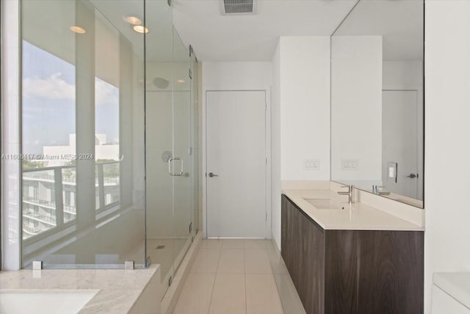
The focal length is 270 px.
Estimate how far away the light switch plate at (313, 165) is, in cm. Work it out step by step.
Edges: (303, 164), (320, 164)
Actual span ≈ 18.4 cm
Apparent span = 320 − 303 = 17 px
Distance = focal length × actual span ÷ apparent span = 270 × 18.4 ÷ 17 = 292.2 cm
